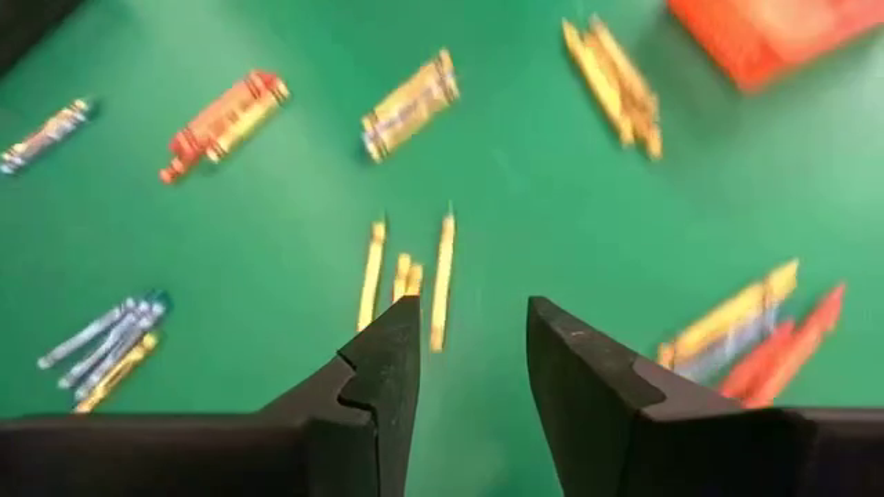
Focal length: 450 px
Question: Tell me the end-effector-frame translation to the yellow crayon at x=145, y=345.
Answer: 0.209 meters to the left, 0.115 meters down and 0.164 meters forward

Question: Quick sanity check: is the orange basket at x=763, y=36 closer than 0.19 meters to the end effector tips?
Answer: nope

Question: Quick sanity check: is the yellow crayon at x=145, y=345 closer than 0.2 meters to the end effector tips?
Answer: nope

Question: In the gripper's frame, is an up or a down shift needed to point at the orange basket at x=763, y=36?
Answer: up

